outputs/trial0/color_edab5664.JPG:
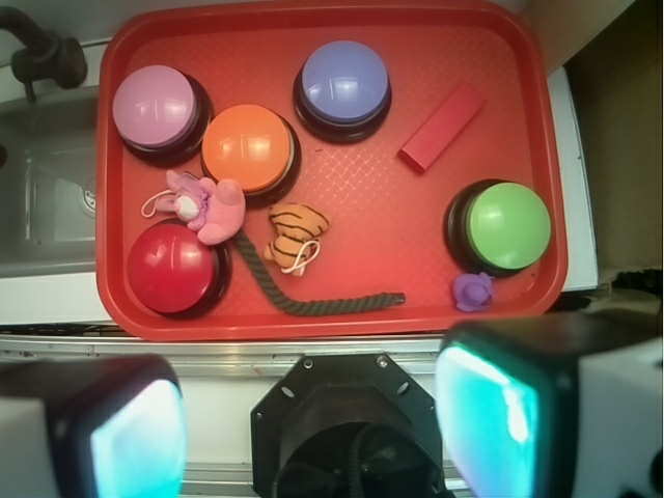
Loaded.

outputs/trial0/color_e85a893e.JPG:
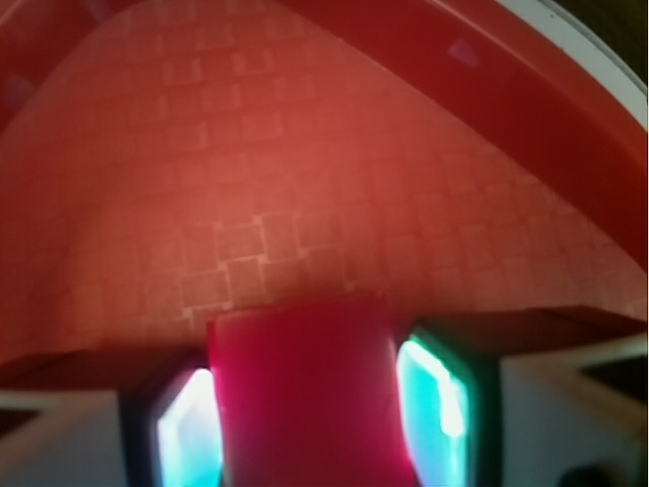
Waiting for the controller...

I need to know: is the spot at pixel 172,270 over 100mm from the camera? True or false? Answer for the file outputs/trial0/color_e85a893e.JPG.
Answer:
False.
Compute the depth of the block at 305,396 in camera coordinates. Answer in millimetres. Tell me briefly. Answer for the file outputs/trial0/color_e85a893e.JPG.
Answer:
Somewhere near 52mm.
